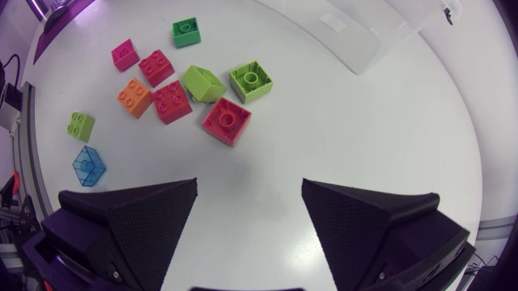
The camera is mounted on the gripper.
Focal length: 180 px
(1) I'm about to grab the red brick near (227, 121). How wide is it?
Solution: About 0.03 m
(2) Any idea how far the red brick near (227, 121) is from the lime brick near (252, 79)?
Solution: About 0.05 m
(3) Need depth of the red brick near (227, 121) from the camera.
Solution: About 0.17 m
